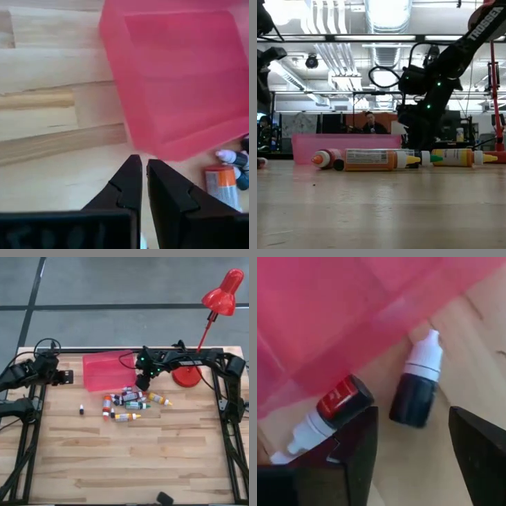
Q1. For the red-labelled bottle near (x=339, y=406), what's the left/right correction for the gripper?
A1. Left by 3.8 cm.

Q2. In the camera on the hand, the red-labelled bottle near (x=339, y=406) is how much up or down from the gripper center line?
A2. Up by 0.7 cm.

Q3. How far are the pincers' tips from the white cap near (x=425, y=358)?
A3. 3.1 cm.

